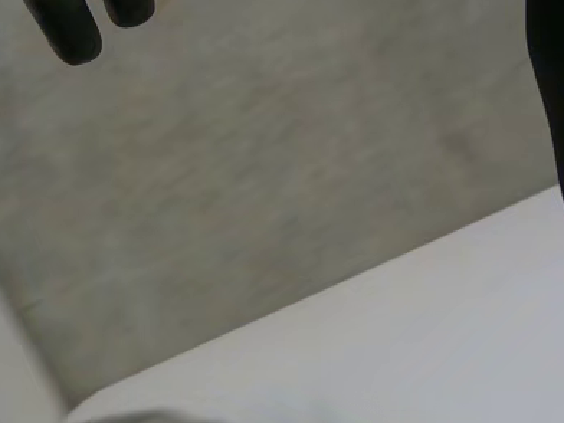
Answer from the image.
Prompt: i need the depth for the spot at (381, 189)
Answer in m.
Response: 0.719 m

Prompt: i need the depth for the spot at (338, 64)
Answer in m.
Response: 0.681 m

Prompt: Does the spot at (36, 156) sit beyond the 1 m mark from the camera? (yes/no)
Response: No

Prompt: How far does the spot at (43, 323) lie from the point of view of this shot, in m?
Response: 0.711 m

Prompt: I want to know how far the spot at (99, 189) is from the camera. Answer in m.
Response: 0.688 m

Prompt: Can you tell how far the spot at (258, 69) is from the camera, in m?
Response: 0.675 m

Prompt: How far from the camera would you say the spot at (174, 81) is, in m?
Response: 0.669 m

